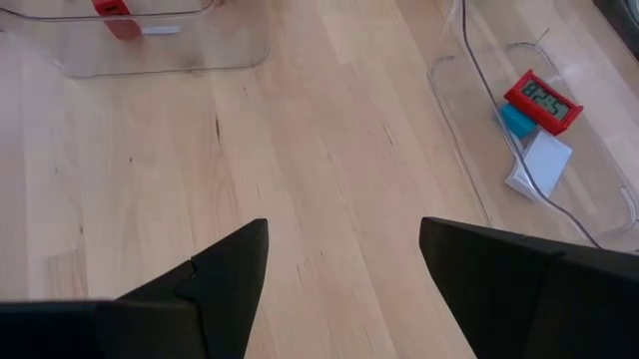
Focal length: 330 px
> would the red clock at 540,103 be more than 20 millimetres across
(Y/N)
Y
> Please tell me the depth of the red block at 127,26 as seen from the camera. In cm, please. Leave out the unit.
35.6
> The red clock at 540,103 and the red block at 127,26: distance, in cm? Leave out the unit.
44.1
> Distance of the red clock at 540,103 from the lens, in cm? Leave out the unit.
31.4
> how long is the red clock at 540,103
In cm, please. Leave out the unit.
6.3
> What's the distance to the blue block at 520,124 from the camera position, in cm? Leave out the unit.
32.4
